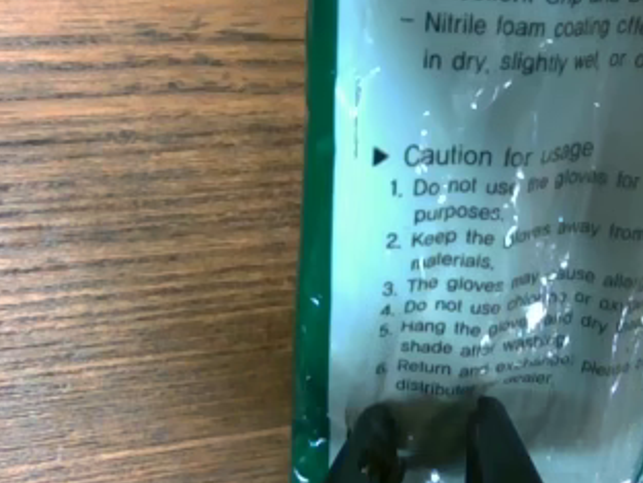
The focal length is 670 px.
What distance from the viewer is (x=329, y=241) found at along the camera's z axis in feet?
0.271

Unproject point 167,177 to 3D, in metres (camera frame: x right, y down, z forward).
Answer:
(-0.018, -0.008, 0.083)

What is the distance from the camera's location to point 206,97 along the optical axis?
0.080 m

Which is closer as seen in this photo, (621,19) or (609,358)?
(621,19)

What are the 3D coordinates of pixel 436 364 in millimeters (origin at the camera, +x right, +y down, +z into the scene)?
(16, 16, 89)

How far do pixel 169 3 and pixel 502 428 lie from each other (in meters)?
0.065

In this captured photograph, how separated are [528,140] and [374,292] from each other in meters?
0.027

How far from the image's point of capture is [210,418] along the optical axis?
98 mm

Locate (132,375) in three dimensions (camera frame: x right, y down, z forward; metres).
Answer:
(-0.024, 0.017, 0.094)

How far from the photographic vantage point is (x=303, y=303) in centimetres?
8.8

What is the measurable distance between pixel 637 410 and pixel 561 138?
0.045 m

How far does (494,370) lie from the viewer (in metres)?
0.089

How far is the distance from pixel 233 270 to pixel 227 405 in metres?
0.021

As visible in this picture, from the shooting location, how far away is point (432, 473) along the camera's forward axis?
0.096 meters

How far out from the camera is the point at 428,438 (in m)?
0.094

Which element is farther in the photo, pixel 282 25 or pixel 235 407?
pixel 235 407

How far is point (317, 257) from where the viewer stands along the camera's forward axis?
84 mm

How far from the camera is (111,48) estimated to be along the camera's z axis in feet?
0.252

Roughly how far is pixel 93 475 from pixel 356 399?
3.8 cm

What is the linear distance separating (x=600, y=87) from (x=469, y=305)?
0.104 ft
